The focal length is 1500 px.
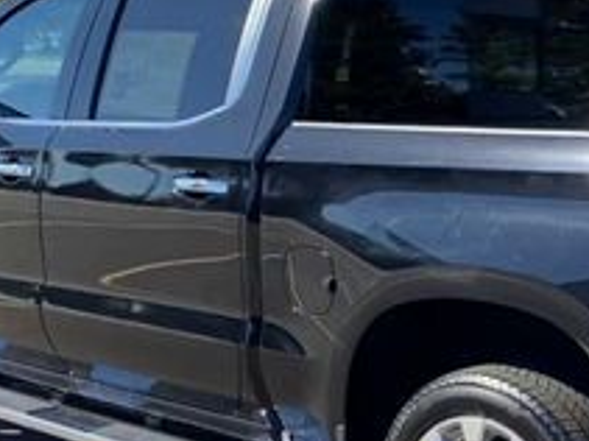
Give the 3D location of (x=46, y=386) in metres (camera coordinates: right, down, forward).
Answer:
(-0.88, 0.60, 5.52)

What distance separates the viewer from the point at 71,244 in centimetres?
514

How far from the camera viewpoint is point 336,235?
163 inches

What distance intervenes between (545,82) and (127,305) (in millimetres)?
1569

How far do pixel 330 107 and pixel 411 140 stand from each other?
574 millimetres

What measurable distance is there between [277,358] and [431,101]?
97 cm

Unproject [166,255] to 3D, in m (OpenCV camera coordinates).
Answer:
(-0.39, 0.11, 4.71)

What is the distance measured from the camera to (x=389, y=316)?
4075mm

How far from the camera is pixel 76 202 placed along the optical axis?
508cm

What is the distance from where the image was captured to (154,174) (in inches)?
186

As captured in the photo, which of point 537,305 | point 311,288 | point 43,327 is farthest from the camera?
point 43,327

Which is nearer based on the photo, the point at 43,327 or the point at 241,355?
the point at 241,355

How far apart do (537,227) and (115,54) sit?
2036mm

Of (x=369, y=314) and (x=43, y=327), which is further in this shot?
(x=43, y=327)

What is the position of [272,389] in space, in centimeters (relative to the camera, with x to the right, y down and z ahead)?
(-7, 50, 447)

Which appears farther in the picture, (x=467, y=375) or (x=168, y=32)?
(x=168, y=32)

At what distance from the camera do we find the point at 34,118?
543 cm

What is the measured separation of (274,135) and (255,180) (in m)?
0.14

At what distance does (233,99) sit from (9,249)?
130 centimetres

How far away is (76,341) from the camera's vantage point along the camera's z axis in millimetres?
5249

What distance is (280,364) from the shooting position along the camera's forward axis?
4.40m

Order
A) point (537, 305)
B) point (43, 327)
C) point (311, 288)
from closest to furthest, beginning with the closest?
point (537, 305) → point (311, 288) → point (43, 327)

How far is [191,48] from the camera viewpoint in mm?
4871
